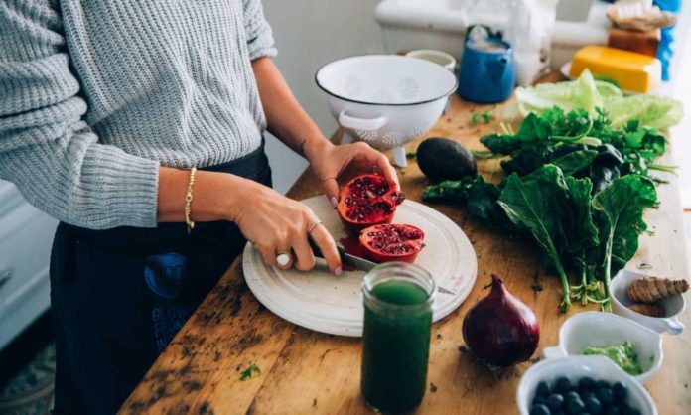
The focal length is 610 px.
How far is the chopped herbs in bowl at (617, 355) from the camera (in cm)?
72.2
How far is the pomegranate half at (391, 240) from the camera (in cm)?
96.3
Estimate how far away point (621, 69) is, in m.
1.520
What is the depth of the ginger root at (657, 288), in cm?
82.3
